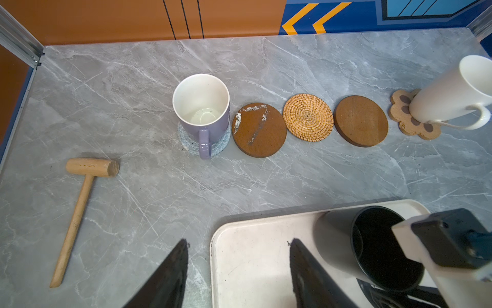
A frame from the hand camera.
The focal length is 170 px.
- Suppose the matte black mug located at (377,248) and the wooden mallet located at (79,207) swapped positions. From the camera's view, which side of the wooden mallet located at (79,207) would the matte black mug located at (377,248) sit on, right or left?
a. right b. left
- b
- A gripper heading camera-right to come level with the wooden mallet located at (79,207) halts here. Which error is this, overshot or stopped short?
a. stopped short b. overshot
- b
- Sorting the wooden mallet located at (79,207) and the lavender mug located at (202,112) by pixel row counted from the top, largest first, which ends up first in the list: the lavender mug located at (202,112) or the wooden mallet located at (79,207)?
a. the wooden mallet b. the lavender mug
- a
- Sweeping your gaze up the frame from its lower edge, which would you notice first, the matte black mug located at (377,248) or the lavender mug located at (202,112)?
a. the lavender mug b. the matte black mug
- b
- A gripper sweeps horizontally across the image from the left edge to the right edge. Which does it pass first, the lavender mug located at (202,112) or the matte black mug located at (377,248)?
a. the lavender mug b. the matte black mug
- a
